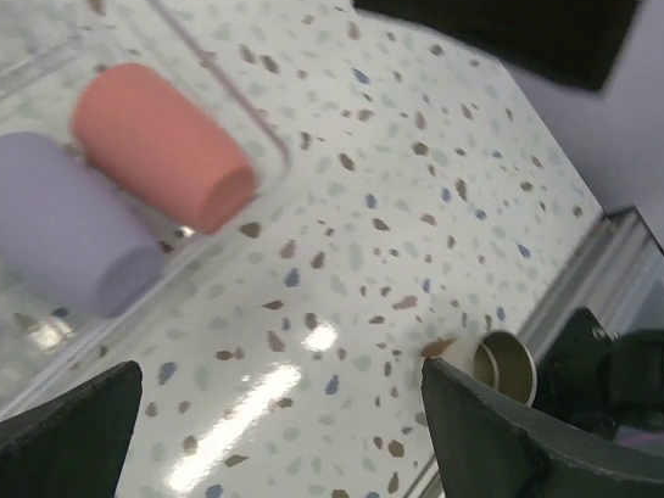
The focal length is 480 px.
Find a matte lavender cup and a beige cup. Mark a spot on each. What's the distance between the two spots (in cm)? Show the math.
Matte lavender cup: pixel (42, 210), depth ~ 24.9 cm
Beige cup: pixel (494, 357), depth ~ 45.1 cm
Gap in the image plane ~ 33.6 cm
Depth gap = 45.1 - 24.9 = 20.2 cm
Distance = sqrt(gap in the image plane**2 + depth gap**2) = sqrt(33.6**2 + 20.2**2) = 39.2 cm
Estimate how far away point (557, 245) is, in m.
0.588
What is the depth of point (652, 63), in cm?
54.1
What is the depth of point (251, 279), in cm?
41.3
